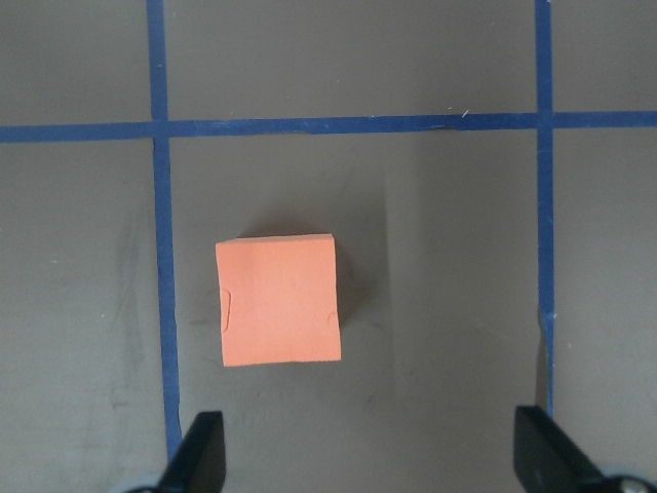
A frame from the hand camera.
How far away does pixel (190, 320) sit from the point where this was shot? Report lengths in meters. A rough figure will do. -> Around 0.29 meters.
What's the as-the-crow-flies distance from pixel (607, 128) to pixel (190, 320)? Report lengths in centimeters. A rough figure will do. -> Around 28 centimeters.
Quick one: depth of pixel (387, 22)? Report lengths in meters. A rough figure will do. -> Around 0.28 meters.
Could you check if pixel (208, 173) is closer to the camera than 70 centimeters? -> Yes.
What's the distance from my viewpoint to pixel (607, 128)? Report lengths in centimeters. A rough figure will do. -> Around 29 centimeters.
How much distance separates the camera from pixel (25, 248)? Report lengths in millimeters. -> Around 287 millimeters.
